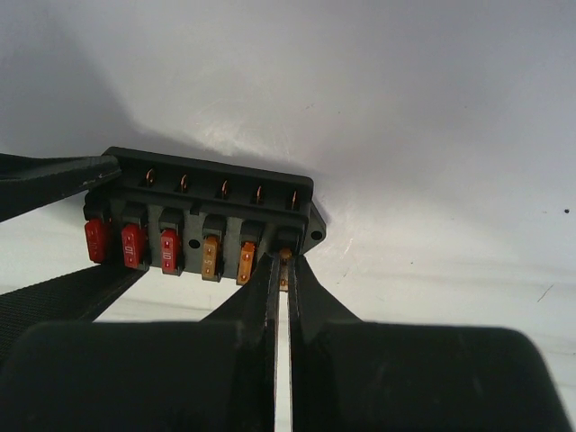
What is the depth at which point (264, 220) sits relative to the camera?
144 mm

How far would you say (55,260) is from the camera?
8.16 inches

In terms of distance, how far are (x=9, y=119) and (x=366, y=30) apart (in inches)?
6.30

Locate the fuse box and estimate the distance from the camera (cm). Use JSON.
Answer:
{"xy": [193, 211], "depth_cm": 14.3}

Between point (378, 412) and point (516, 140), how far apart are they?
0.496 feet

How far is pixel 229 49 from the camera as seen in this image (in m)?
0.134

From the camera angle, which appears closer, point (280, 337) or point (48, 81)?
point (280, 337)

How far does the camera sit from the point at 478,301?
19.6 cm

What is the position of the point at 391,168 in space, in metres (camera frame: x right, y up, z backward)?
(0.044, 0.022, -0.156)

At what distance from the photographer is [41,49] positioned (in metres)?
0.140

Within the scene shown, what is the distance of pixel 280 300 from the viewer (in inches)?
4.34

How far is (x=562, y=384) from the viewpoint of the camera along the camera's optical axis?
0.232m

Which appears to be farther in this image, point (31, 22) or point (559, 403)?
point (31, 22)

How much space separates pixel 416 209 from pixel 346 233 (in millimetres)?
35

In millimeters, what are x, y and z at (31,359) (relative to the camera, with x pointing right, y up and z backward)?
(-23, -12, -31)

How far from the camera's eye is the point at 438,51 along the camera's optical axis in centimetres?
12.8

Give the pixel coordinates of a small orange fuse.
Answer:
(284, 272)

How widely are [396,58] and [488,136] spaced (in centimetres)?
5.0

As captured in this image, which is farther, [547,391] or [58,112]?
[58,112]
